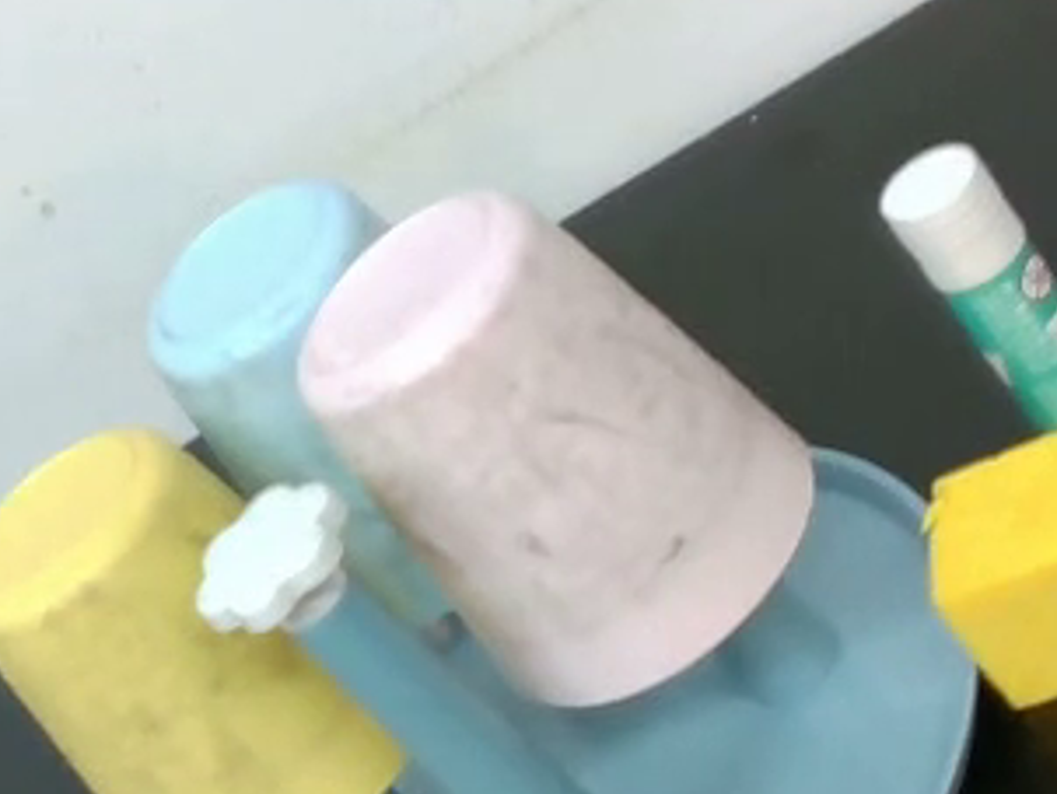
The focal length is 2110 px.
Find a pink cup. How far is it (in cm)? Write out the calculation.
Location: (586, 480)
Edge pixels: (358, 260), (729, 631)
Size in the image = √((729 − 358)² + (631 − 260)²) = 525 px
True size ≈ 9.3 cm
Depth = focal length × true size ÷ size in the image = 2110 × 9.3 ÷ 525 = 37.4 cm
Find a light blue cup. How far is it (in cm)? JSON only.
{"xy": [246, 288], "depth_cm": 41.3}
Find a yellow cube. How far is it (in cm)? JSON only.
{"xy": [1055, 550], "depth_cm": 37.1}
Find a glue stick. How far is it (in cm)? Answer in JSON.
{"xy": [946, 208], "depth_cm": 38.6}
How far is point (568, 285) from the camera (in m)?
0.360
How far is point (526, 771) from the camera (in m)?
0.379
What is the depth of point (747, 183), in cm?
55.7
